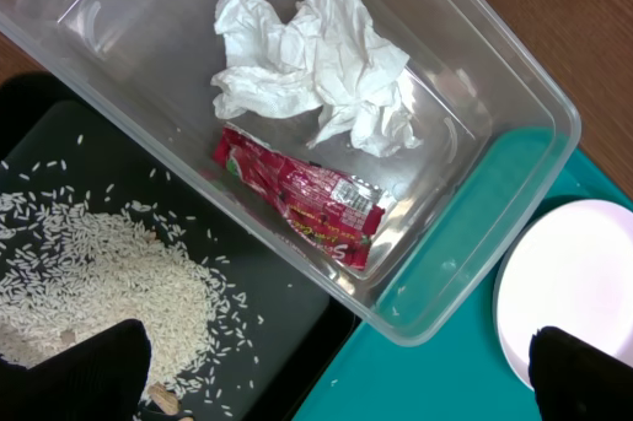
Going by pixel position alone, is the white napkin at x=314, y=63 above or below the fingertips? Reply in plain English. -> The white napkin at x=314, y=63 appears above the fingertips in the picture.
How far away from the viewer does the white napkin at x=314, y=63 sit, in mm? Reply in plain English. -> Its depth is about 261 millimetres.
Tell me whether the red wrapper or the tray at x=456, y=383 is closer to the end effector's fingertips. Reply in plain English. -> Go with the red wrapper.
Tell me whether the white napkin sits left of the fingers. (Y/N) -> Y
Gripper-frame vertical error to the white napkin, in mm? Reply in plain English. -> Jog 39 millimetres up.
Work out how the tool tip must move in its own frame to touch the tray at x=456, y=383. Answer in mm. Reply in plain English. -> It's 103 millimetres right, 233 millimetres down and 179 millimetres forward.
